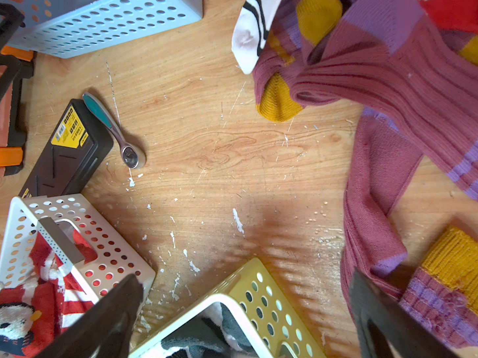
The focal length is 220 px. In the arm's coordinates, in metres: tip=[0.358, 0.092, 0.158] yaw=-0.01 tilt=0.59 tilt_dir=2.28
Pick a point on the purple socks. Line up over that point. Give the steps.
Purple socks: pixel (415, 86)
Where the gripper would land: (304, 208)
Gap right in the image ≈ 0.081 m
Gap up in the image ≈ 0.096 m
Image right, in the arm's axes = (cos(yaw), sin(yaw)) = (cos(-0.01), sin(-0.01)) = (1.000, -0.010)
Image up, in the arm's axes = (-sin(yaw), cos(yaw)) = (0.010, 1.000)
Move = gap right · image right + gap up · image up = 0.081 · (1.000, -0.010) + 0.096 · (0.010, 1.000) = (0.082, 0.095) m
Target = tip + move = (0.358, 0.092) + (0.082, 0.095) = (0.440, 0.187) m
Length of the move = √(0.082² + 0.095²) = 0.125 m
Already lined up (within 0.02 m)? 0.125 ≥ 0.02, so no
